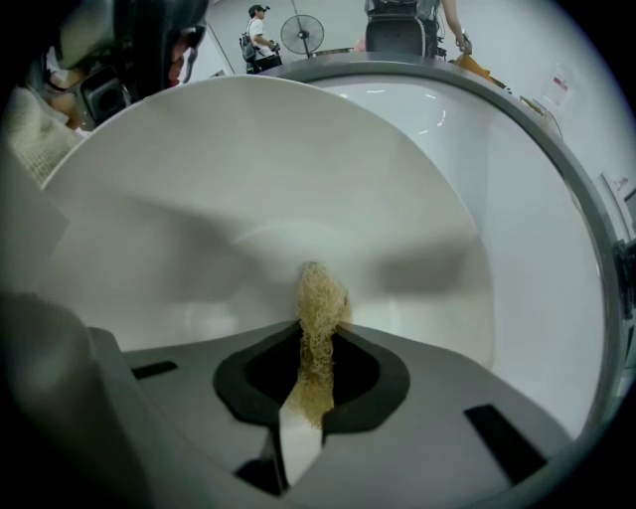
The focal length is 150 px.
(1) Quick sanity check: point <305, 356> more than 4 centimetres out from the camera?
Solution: Yes.
